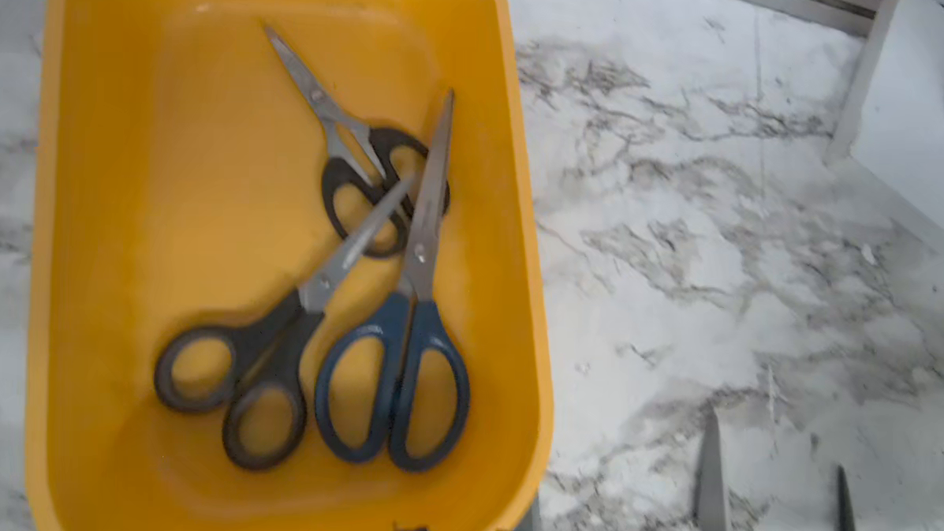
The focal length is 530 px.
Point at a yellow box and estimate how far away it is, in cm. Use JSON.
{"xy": [180, 160], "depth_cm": 24.0}
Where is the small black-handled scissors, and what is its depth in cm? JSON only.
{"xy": [380, 140], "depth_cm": 26.2}
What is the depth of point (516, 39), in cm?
29.6
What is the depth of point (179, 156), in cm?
24.0
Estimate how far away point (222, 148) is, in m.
0.246
